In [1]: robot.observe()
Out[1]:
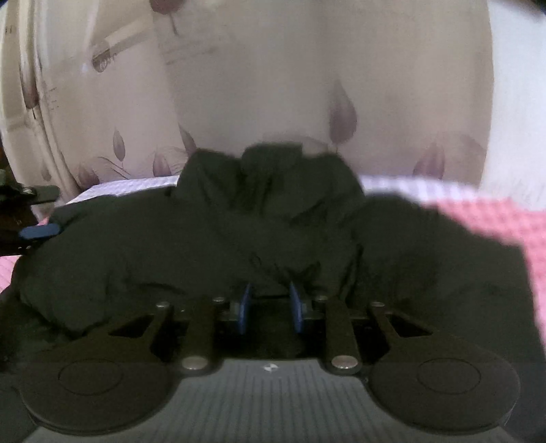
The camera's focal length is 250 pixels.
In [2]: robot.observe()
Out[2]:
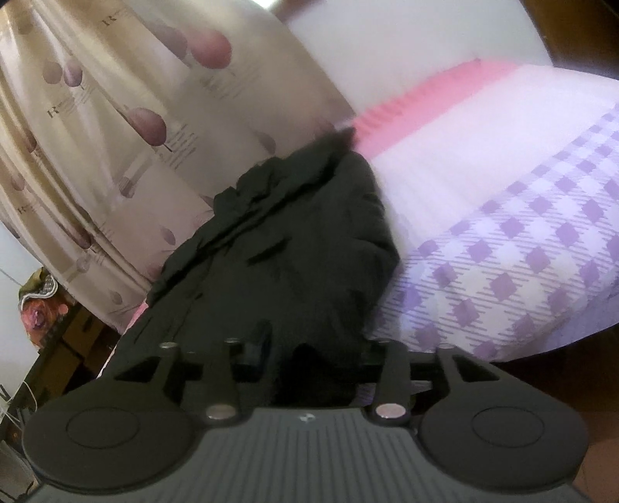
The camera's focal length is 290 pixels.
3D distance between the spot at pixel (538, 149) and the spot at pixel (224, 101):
69 cm
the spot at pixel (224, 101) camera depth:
63 cm
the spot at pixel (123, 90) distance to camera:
57 cm
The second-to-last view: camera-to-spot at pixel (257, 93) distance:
32 cm
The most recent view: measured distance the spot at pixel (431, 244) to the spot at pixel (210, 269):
32 cm
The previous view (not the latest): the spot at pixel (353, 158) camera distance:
33 cm
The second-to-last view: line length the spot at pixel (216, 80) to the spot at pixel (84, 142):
44 cm
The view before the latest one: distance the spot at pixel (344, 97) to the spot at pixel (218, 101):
18 cm
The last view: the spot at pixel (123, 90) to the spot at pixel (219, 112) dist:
30 cm
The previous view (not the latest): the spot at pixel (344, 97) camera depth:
28 cm
